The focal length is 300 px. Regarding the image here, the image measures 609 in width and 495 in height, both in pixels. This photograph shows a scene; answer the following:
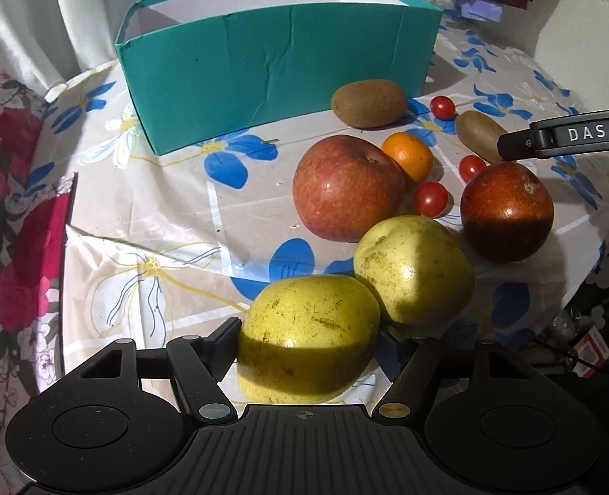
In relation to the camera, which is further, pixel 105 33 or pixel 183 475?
pixel 105 33

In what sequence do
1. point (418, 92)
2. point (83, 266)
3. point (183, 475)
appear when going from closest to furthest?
1. point (183, 475)
2. point (83, 266)
3. point (418, 92)

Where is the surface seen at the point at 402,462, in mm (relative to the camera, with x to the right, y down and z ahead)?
(18, 40, 44)

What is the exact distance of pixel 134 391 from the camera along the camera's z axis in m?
0.062

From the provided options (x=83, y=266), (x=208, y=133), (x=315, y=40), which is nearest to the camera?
(x=83, y=266)

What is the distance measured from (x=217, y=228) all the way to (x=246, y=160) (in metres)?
0.067

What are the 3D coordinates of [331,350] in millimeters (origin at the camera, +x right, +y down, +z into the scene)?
(10, 36, 103)

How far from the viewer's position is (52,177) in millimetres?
226

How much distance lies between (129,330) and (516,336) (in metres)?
0.249

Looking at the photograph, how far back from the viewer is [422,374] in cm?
7.6

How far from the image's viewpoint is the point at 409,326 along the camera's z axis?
5.37 inches

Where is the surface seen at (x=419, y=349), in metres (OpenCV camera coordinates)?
(0.038, 0.033, 0.091)

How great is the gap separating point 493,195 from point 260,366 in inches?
6.60

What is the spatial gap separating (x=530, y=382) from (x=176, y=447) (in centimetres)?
8.7

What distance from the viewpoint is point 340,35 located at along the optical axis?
0.663ft

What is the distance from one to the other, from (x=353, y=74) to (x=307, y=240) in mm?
165

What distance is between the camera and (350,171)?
0.496 feet

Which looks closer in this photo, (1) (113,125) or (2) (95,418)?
(2) (95,418)

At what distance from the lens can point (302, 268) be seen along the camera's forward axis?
184 mm

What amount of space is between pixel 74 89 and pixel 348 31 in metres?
0.412

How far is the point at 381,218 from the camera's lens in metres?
0.161

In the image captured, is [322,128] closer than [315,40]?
No

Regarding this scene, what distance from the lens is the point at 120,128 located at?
0.837ft
